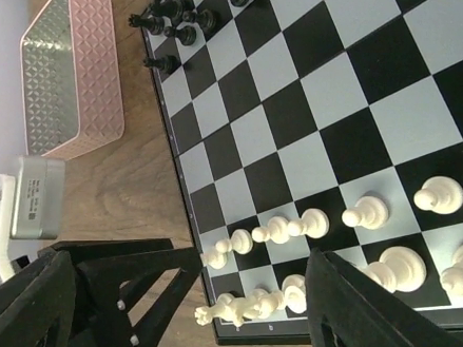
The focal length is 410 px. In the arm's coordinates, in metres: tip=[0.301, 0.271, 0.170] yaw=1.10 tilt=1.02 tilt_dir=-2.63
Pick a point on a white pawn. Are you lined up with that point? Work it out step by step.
White pawn: pixel (441, 194)
Going straight down, the gripper lands at: (446, 218)
Error right in the image ≈ 0.001 m
Error up in the image ≈ 0.011 m
Image right, in the arm's axes = (cos(yaw), sin(yaw)) = (cos(1.10), sin(1.10)) = (0.454, 0.891)
Image up, in the arm's axes = (-sin(yaw), cos(yaw)) = (-0.891, 0.454)
Move = error right × image right + error up × image up = 0.001 × (0.454, 0.891) + 0.011 × (-0.891, 0.454) = (-0.009, 0.006) m
New position = tip + move = (0.301, 0.271) + (-0.009, 0.006) = (0.292, 0.277) m
Length of the move = √((-0.009)² + 0.006²) = 0.011 m
Lined up (within 0.02 m)? 0.011 < 0.02, so yes
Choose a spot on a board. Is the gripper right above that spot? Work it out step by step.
Board: pixel (366, 73)
Going straight down, the gripper lands at: (446, 218)
Error right in the image ≈ -0.034 m
Error up in the image ≈ 0.068 m
Image right, in the arm's axes = (cos(yaw), sin(yaw)) = (cos(1.10), sin(1.10)) = (0.454, 0.891)
Image up, in the arm's axes = (-sin(yaw), cos(yaw)) = (-0.891, 0.454)
Move = error right × image right + error up × image up = -0.034 × (0.454, 0.891) + 0.068 × (-0.891, 0.454) = (-0.076, 0.001) m
New position = tip + move = (0.301, 0.271) + (-0.076, 0.001) = (0.225, 0.272) m
Length of the move = √((-0.076)² + 0.001²) = 0.076 m
Lined up (within 0.02 m)? 0.076 ≥ 0.02, so no
